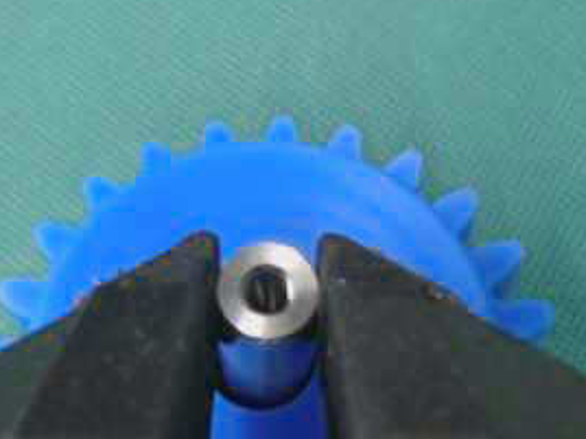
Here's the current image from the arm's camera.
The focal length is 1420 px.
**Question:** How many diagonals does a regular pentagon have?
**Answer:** A regular pentagon has five diagonals.

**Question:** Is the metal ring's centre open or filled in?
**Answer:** It looks open, with a dark hole.

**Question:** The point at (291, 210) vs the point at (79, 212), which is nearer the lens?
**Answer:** The point at (291, 210)

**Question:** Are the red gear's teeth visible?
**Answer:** Yes, but the gear is blue.

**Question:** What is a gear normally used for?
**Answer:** It meshes with other toothed parts to pass on rotation and force.

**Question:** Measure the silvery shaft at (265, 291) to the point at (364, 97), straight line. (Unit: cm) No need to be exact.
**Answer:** 8 centimeters

